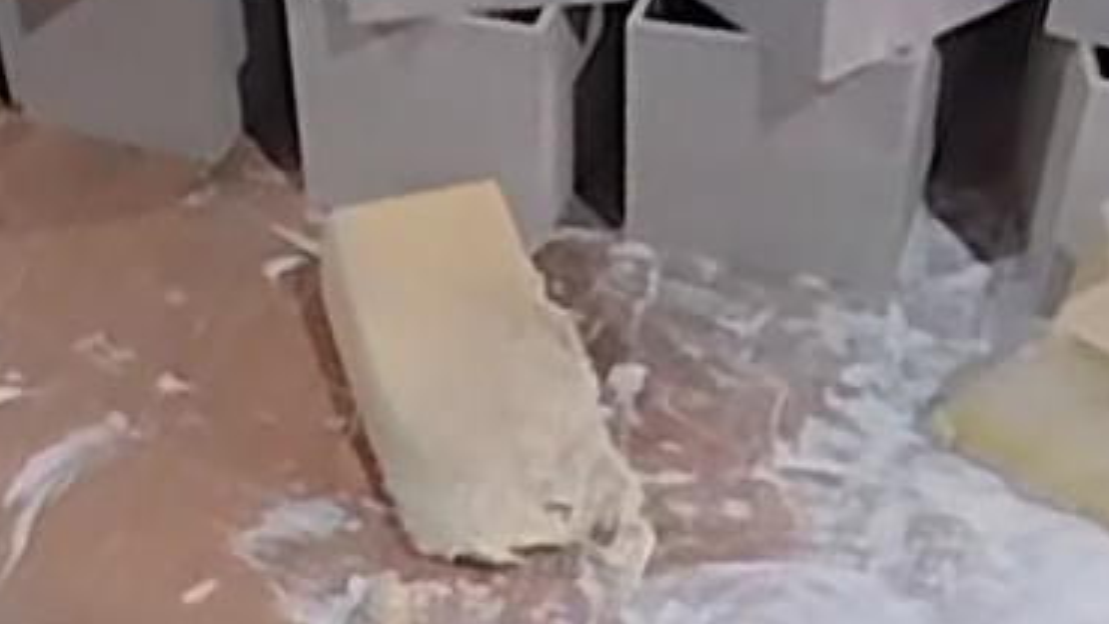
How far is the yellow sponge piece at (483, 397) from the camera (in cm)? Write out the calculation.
Edge pixels: (401, 195), (536, 557)
Real size ~ 14.6 cm
Apparent size = sqrt((536 - 401)**2 + (557 - 195)**2) = 386 px
Focal length ~ 1990 px
Depth = focal length * real size / apparent size = 1990 * 14.6 / 386 = 75.3 cm
